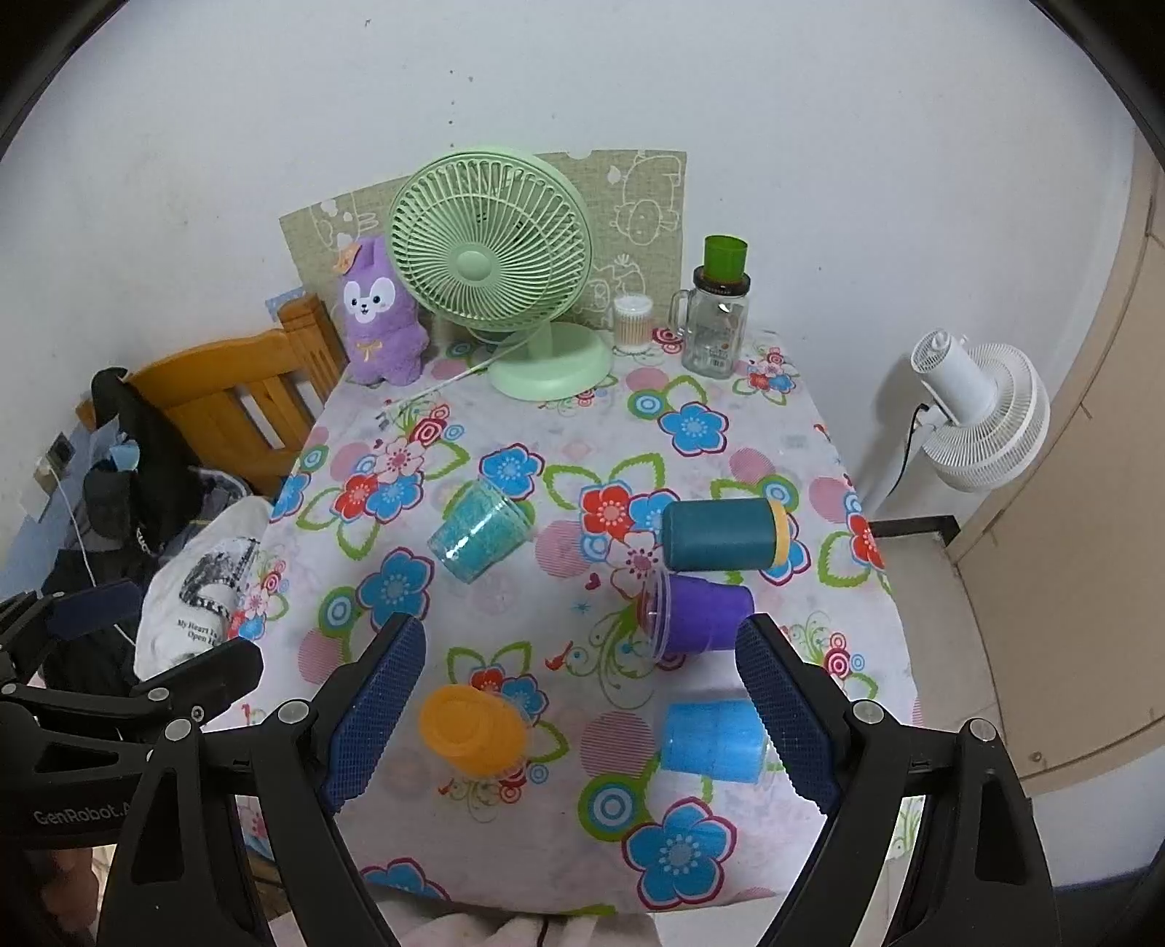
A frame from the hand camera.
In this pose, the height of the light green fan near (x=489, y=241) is 310 mm.
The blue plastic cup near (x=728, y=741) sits 254 mm from the camera.
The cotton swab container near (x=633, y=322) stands 72 mm high.
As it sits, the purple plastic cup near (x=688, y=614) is 75 mm tall.
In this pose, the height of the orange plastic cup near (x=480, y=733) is 81 mm.
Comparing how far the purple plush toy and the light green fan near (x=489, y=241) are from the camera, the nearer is the light green fan.
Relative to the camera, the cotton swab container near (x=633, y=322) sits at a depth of 578 mm.
